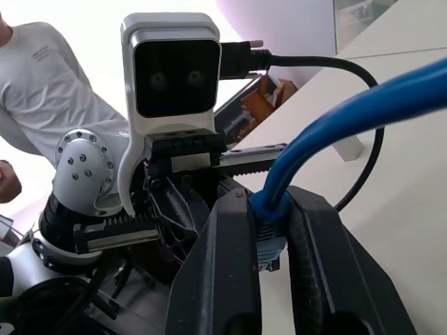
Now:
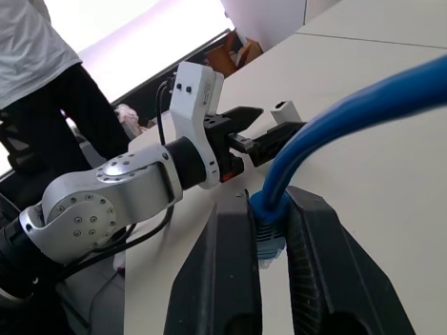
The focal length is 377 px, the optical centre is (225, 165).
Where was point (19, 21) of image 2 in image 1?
[72, 94]
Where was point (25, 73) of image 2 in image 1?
hidden
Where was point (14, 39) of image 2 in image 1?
[70, 111]
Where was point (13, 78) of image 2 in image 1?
hidden
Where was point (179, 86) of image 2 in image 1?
moved
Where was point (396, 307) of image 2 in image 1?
on the gripper
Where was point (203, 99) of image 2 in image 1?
moved
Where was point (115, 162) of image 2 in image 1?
moved
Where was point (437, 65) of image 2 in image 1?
on the gripper
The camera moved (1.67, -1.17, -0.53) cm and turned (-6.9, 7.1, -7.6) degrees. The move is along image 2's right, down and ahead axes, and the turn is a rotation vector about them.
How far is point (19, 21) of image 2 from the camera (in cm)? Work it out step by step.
Match in image 1: (72, 94)
Lens distortion: small
Corrected for the turn = (72, 94) rotated by (6.9, -7.1, 7.6) degrees = (23, 15)
Shift in y = 15 − 21 = -6 px, too small to triangulate
Depth ≈ 109.8 cm
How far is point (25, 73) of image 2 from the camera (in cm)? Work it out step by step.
Match in image 1: hidden, so can't triangulate
Depth ≈ 113.5 cm
